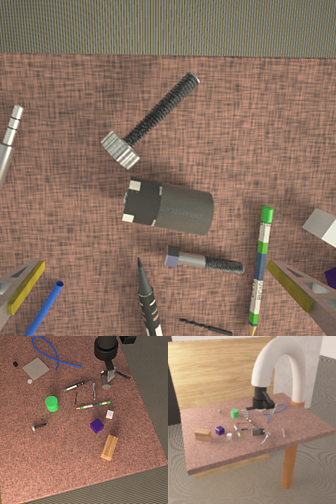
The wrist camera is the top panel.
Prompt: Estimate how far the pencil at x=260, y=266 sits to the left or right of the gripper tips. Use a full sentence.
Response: Measured sideways from the fingers, the position of the pencil at x=260, y=266 is 3.7 inches to the right.

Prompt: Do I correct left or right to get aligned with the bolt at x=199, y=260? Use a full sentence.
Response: For alignment with the bolt at x=199, y=260, the direction of travel is right.

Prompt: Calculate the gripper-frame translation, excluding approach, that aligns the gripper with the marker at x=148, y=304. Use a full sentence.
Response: The horizontal and vertical correction to target the marker at x=148, y=304 is 0.1 inches to the left and 3.1 inches down.

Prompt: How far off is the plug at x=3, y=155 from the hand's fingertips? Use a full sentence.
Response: From the fingertips, the distance to the plug at x=3, y=155 comes to 5.2 inches.

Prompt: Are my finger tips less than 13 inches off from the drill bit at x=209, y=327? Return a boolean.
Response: true

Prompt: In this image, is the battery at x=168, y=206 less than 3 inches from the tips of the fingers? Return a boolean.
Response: true

